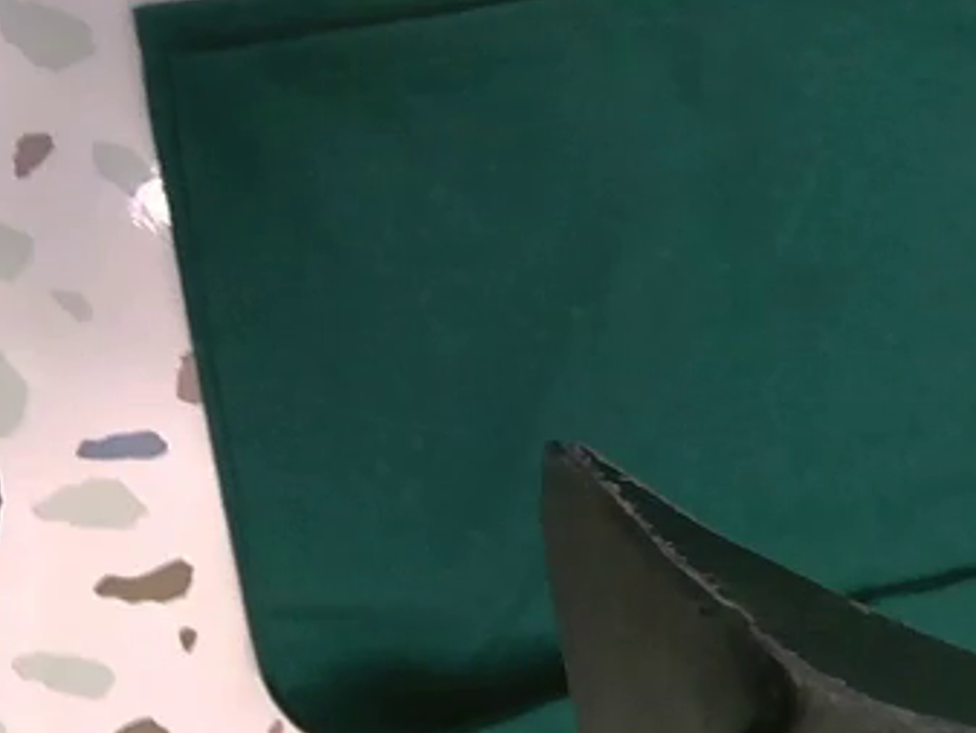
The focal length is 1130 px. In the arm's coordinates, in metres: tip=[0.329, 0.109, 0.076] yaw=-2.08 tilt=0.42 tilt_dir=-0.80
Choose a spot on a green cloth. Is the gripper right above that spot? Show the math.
Green cloth: pixel (823, 212)
Going straight down, the gripper lands at: (241, 275)
Gap right in the image ≈ 0.108 m
Gap up in the image ≈ 0.007 m
Image right, in the arm's axes = (cos(yaw), sin(yaw)) = (cos(-2.08), sin(-2.08)) = (-0.487, -0.873)
Image up, in the arm's axes = (-sin(yaw), cos(yaw)) = (0.873, -0.487)
Move = gap right * image right + gap up * image up = 0.108 * (-0.487, -0.873) + 0.007 * (0.873, -0.487) = (-0.046, -0.098) m
Goal = tip + move = (0.329, 0.109) + (-0.046, -0.098) = (0.283, 0.011) m
Length of the move = sqrt((-0.046)^2 + (-0.098)^2) = 0.108 m
Lined up (within 0.02 m)? 0.108 >= 0.02, so no
